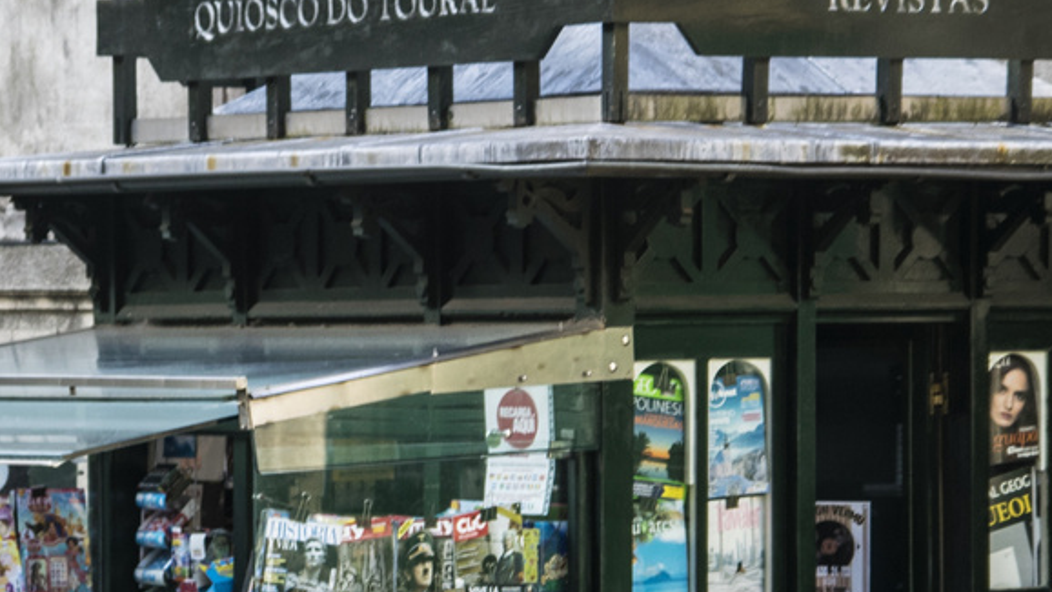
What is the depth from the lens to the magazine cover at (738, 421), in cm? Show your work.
Edge pixels: (738, 359), (738, 496)
Real span across the line of sight ≈ 34.6 cm
Apparent span = 496 - 359 = 137 px
Focal length ≈ 3560 px
Depth = focal length · real span / apparent span = 3560 · 34.6 / 137 = 899.1 cm
